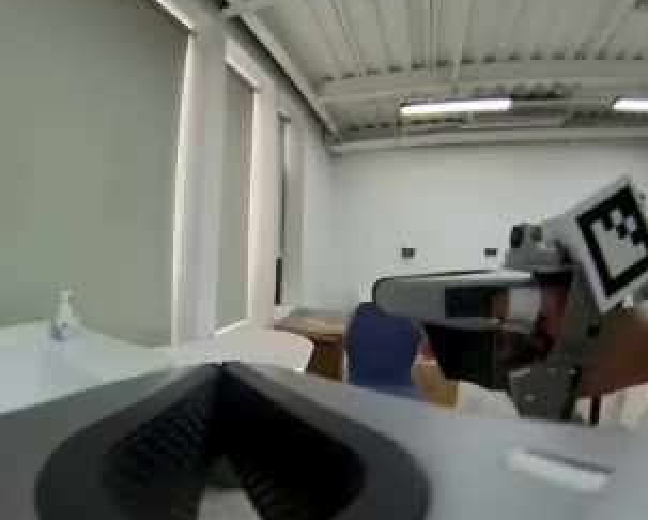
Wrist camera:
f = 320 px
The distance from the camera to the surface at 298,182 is 3628 millimetres.
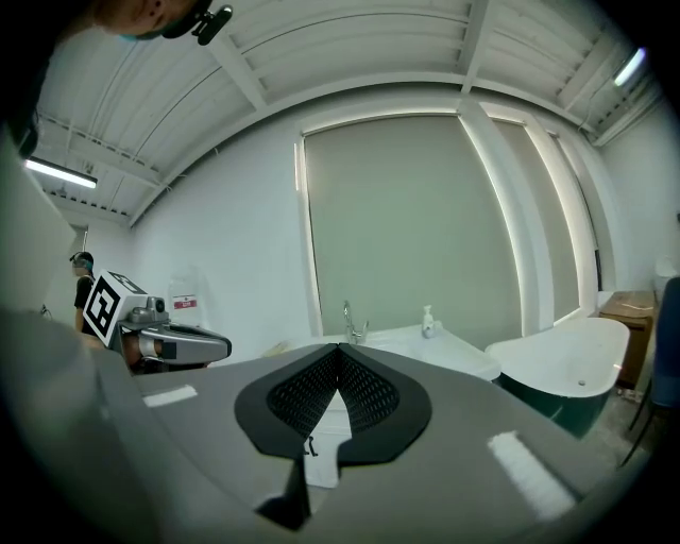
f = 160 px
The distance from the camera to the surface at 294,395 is 62 millimetres.
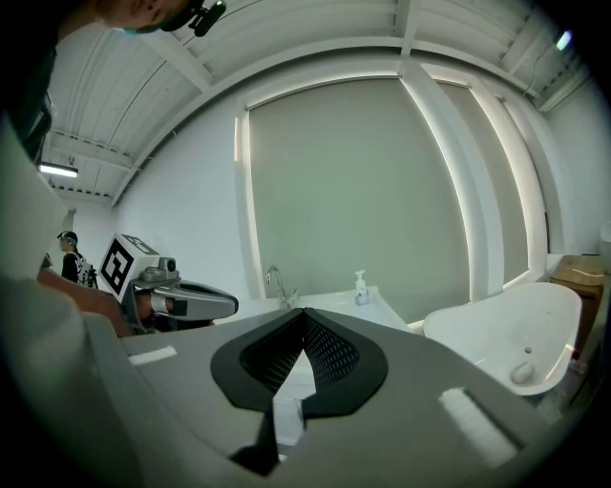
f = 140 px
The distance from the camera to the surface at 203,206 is 989 millimetres.
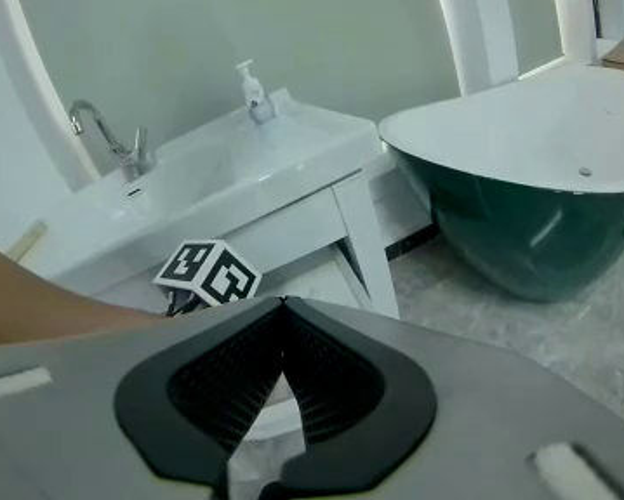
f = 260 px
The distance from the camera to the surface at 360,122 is 334 millimetres.
